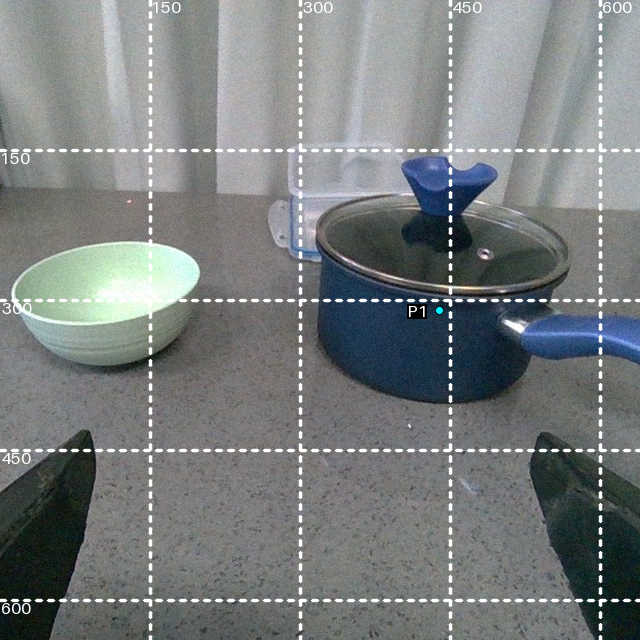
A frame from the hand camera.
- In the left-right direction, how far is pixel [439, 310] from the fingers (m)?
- 0.094 meters right
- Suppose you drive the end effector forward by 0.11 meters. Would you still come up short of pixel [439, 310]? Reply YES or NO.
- YES
